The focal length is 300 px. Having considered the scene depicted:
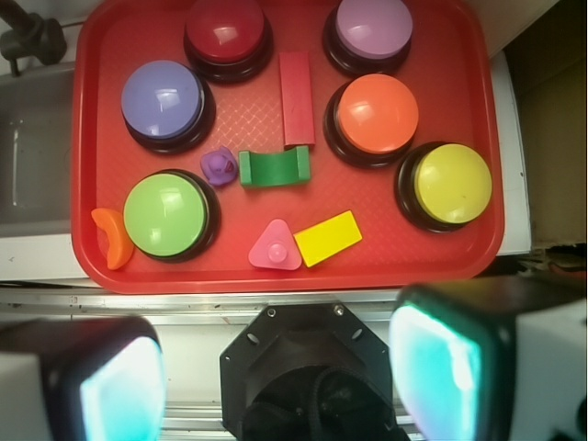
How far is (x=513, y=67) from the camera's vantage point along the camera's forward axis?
311 mm

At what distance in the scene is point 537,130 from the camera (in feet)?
0.971

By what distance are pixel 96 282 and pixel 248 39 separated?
0.866 feet

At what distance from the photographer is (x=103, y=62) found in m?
0.292

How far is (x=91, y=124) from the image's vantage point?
28.5 cm

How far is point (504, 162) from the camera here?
308 mm

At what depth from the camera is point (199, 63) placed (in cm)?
27.9

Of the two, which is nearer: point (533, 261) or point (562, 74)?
point (562, 74)

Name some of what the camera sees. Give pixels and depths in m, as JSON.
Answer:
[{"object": "green button", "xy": [167, 214], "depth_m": 0.255}, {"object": "red bar", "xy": [297, 84], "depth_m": 0.282}, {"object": "orange slice", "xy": [110, 238], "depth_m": 0.271}, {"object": "red tray", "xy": [477, 110], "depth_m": 0.298}, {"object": "green block", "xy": [273, 169], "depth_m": 0.281}]

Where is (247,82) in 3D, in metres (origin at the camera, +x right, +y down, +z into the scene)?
(-0.031, -0.140, 0.294)

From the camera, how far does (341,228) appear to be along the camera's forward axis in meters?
0.283

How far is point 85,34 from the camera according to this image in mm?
286

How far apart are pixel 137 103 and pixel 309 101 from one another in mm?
154

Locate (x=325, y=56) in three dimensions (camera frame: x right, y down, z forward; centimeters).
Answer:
(4.6, -16.8, 29.7)

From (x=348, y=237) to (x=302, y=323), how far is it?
8.9 centimetres

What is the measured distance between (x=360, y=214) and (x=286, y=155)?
0.296 feet
